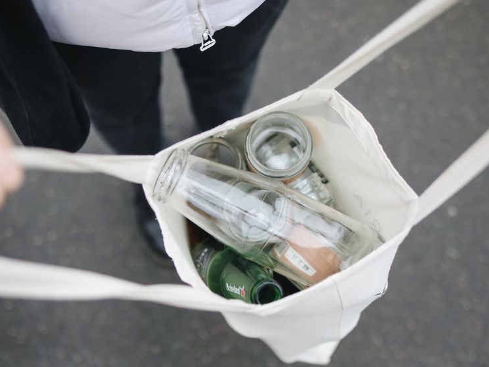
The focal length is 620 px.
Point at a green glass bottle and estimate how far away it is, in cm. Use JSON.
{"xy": [234, 274], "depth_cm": 66.0}
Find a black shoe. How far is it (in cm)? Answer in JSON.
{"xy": [150, 227], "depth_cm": 108.0}
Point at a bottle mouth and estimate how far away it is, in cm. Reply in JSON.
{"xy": [279, 145], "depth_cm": 67.8}
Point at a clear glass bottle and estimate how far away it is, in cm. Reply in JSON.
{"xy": [264, 219], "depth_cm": 60.4}
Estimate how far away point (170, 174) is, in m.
0.589
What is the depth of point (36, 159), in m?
0.460
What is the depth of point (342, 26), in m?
1.231
